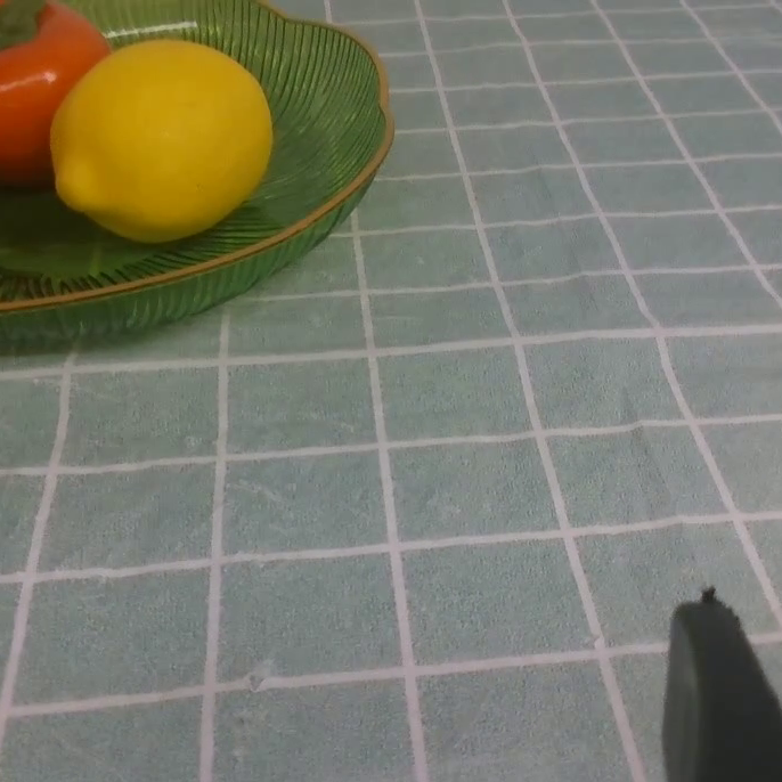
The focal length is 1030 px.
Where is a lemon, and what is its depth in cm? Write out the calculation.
Pixel: (161, 123)
Edge pixels: (110, 230), (214, 49)
Size in pixels = √((214 − 110)² + (230 − 49)²) = 209 px
True size ≈ 7.6 cm
Depth = focal length × true size ÷ size in pixels = 1030 × 7.6 ÷ 209 = 37.5 cm
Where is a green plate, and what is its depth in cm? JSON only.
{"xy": [110, 294], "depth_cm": 30.9}
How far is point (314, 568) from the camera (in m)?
0.276
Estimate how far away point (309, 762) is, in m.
0.235
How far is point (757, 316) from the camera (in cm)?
35.9
